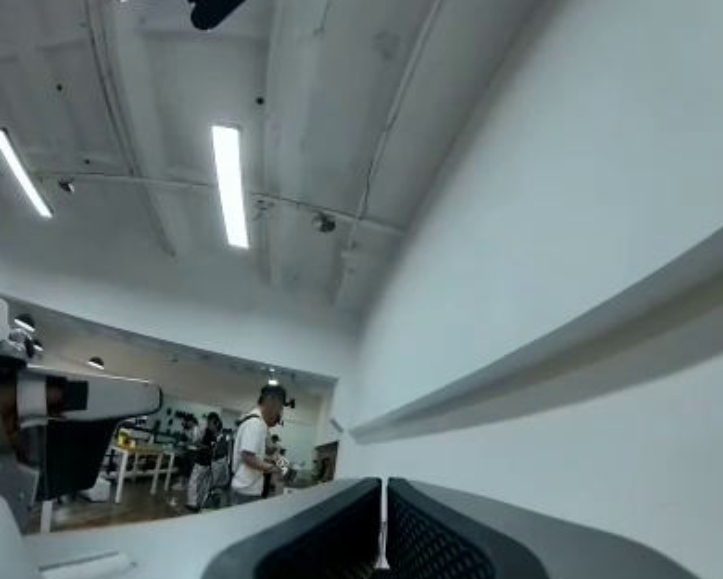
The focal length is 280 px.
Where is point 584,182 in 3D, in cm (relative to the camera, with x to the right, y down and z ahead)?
(56.9, -30.5, 60.1)

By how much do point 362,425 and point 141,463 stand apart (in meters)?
4.695

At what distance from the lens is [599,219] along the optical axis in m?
0.531

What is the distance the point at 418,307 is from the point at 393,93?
1446 millimetres

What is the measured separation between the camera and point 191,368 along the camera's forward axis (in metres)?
5.097

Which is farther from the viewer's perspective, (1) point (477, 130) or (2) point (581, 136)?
(1) point (477, 130)

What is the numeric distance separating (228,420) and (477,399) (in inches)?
206.47

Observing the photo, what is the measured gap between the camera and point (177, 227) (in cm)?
330.1

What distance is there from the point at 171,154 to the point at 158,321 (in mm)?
1920

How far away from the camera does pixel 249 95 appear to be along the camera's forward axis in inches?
78.38

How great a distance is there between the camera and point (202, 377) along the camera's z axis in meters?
5.053

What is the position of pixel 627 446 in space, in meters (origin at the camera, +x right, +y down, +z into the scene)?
(0.598, 0.327, 0.402)

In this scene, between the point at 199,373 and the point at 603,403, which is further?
the point at 199,373

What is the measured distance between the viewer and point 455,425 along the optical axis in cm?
114.8

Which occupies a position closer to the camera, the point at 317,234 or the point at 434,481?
the point at 434,481

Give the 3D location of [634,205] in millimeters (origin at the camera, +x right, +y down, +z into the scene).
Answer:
(564, -208, 438)

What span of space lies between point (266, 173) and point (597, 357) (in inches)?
97.74

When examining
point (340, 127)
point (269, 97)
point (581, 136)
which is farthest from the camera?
point (340, 127)

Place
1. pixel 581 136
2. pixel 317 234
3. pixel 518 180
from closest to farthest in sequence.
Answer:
pixel 581 136 → pixel 518 180 → pixel 317 234

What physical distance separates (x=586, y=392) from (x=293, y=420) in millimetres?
5116

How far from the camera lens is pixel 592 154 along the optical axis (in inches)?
23.22

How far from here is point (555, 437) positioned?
0.615 m

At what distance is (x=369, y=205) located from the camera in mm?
2313
